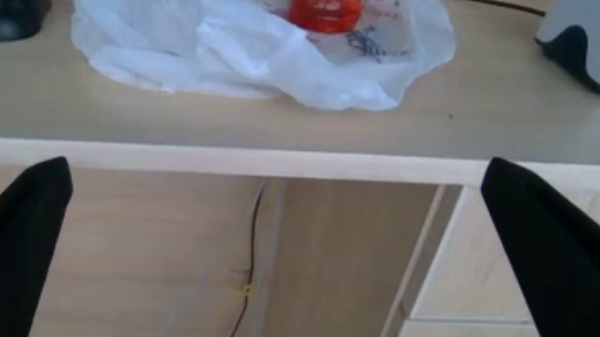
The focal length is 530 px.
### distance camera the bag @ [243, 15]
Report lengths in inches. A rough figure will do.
12

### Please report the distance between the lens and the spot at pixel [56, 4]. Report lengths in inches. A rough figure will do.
19

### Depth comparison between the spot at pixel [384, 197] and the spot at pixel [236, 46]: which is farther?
spot at pixel [384, 197]

